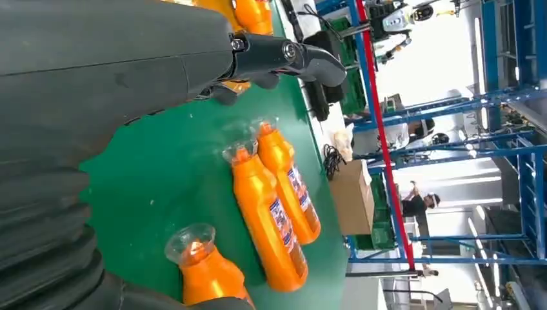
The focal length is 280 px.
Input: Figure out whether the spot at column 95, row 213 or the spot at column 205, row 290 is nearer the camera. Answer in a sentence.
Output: Measured from the camera, the closer of the spot at column 205, row 290 and the spot at column 95, row 213 is the spot at column 95, row 213.
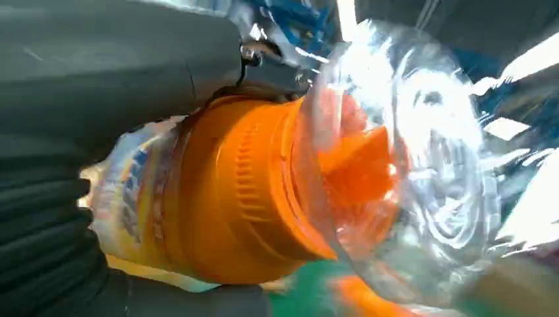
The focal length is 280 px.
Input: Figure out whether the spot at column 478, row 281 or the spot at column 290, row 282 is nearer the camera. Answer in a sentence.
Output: Measured from the camera, the closer of the spot at column 290, row 282 and the spot at column 478, row 281 is the spot at column 290, row 282.
